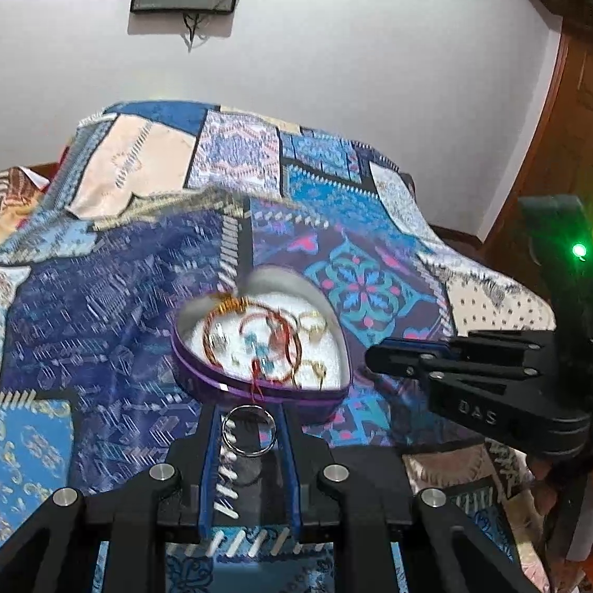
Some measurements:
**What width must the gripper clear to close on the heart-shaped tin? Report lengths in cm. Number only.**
9.5

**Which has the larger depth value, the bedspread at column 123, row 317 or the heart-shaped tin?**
bedspread

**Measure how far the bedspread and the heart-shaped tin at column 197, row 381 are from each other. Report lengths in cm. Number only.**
7.5

